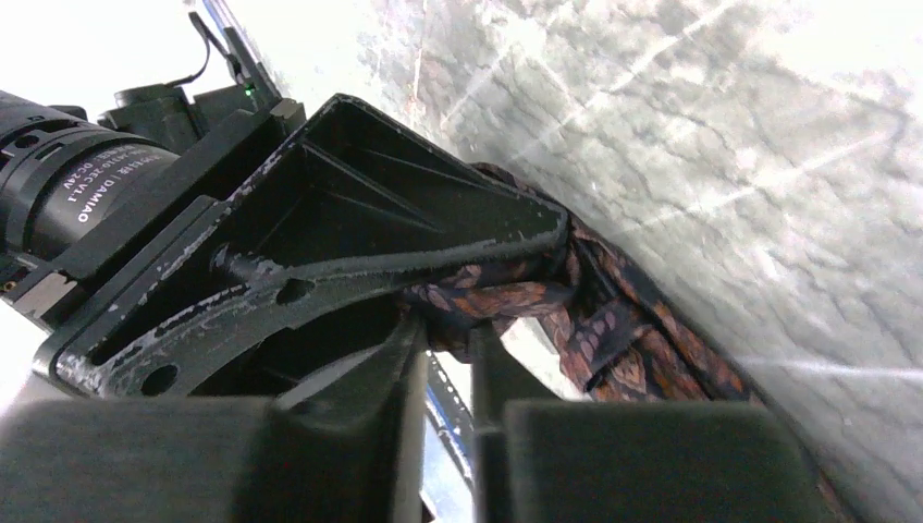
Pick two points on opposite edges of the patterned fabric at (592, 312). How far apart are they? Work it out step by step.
Physical size ~ 4.2 cm
Endpoints: (573, 381), (612, 245)
Size in the image = sqrt((612 - 573)**2 + (381 - 245)**2) = 141 px
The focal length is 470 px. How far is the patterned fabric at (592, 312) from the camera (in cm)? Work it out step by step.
Depth = focal length * physical size / size in the image = 470 * 4.2 / 141 = 14.0 cm
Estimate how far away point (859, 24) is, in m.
0.071
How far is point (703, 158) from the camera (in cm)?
10.2
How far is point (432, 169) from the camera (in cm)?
14.8
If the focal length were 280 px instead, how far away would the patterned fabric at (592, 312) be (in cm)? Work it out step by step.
Depth = focal length * physical size / size in the image = 280 * 4.2 / 141 = 8.3 cm
